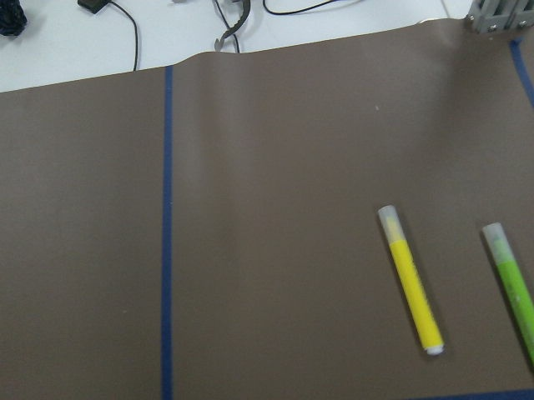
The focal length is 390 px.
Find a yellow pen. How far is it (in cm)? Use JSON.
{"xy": [430, 339], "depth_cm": 32.3}
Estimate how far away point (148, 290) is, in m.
0.38
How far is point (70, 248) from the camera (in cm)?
40.7
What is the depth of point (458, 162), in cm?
38.7
